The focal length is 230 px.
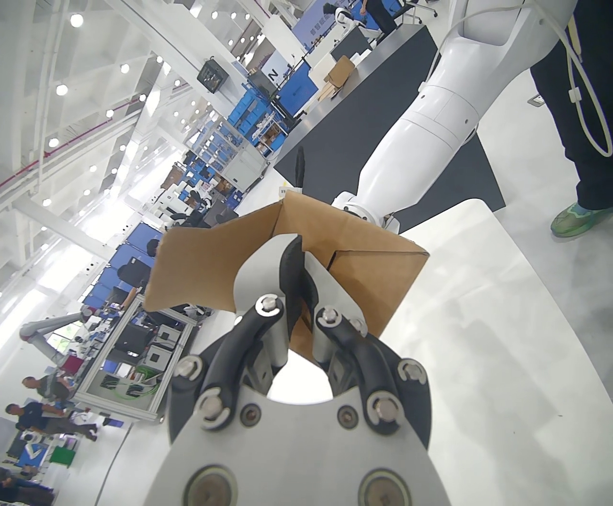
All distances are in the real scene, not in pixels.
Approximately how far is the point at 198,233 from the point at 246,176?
6199 millimetres

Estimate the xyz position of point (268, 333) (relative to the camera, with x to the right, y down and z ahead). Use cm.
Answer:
(-1.1, 2.8, 8.3)

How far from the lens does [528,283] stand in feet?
1.05

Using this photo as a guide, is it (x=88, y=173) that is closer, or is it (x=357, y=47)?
(x=357, y=47)

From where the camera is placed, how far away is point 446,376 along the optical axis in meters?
0.34

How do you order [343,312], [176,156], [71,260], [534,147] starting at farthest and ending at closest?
[176,156]
[71,260]
[534,147]
[343,312]

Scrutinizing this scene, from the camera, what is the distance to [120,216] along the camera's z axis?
584.4 centimetres

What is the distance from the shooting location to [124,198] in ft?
19.52

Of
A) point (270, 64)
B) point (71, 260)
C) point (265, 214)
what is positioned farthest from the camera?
point (270, 64)

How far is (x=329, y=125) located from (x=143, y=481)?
3282 millimetres

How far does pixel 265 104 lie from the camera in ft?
19.51

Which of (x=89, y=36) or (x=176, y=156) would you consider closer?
(x=89, y=36)

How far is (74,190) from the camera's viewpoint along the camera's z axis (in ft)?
17.60

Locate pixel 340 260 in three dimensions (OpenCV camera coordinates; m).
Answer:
(0.023, 0.002, 0.125)

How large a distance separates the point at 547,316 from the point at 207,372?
1.395ft

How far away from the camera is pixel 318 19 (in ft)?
16.25

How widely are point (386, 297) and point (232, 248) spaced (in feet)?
0.28

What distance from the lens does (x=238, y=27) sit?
209.40 inches

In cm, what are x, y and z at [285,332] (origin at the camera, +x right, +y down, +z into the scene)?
(-0.5, 3.0, 9.0)

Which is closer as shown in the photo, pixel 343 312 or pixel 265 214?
pixel 343 312

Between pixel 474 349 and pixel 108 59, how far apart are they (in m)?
6.97

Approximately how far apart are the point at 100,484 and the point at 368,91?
4.92 metres

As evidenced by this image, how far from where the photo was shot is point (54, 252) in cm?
498.6
